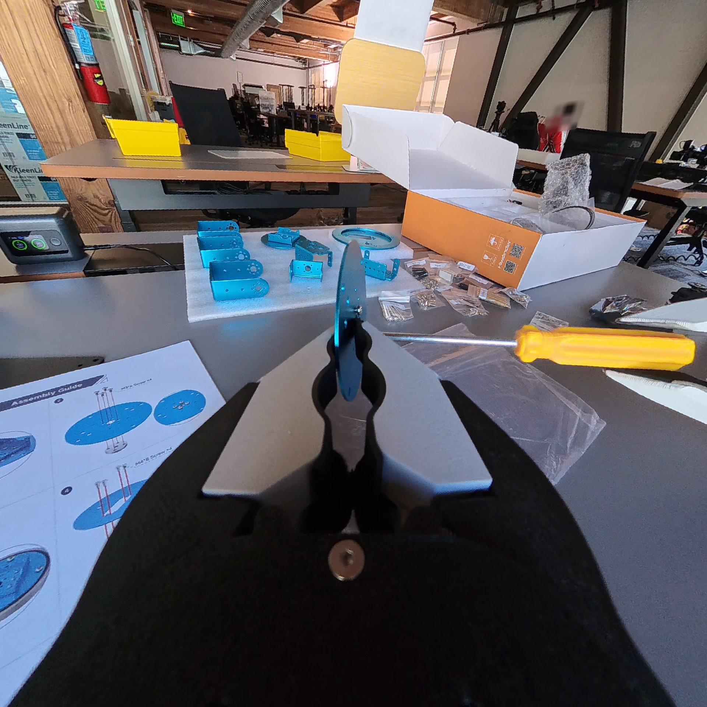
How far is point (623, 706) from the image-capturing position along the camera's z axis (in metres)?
0.04

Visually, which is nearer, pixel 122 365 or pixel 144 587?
pixel 144 587

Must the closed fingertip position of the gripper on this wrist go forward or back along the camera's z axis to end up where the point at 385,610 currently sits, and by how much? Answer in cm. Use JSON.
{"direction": "back", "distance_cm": 10.9}

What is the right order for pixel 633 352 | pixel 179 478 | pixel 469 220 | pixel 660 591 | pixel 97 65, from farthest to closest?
pixel 97 65
pixel 469 220
pixel 660 591
pixel 633 352
pixel 179 478

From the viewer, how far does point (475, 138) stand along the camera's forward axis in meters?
0.77

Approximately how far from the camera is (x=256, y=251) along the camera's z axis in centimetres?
47.8

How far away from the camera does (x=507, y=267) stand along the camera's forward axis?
44.8 cm

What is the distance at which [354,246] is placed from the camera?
0.472ft

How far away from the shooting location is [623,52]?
183.67 inches

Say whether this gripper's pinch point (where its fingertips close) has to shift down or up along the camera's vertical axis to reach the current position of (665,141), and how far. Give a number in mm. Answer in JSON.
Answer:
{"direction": "up", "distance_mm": 3183}

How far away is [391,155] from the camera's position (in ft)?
1.97

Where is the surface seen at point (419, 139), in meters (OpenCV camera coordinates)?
(0.185, -0.602, 0.832)

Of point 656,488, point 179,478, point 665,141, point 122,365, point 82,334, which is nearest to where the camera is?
point 179,478

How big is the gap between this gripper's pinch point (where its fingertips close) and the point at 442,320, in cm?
24.5

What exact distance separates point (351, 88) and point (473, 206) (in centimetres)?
78.0

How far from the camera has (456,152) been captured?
0.83 m

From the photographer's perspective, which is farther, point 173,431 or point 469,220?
point 469,220

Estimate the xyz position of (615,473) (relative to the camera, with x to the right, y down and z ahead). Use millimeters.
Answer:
(194, 89, 219)

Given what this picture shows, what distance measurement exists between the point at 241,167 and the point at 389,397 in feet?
4.23

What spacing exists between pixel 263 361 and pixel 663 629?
0.31m

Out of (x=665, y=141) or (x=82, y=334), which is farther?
(x=665, y=141)

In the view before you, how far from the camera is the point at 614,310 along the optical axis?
385 millimetres

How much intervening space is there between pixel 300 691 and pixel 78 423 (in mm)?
259

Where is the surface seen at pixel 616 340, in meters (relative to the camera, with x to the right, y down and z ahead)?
(0.115, -0.006, 0.130)

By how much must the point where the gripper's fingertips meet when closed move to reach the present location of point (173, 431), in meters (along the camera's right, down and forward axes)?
(-0.130, 0.071, 0.063)

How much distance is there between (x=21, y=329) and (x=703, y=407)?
49.5 cm

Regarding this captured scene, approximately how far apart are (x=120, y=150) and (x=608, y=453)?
1.69 meters
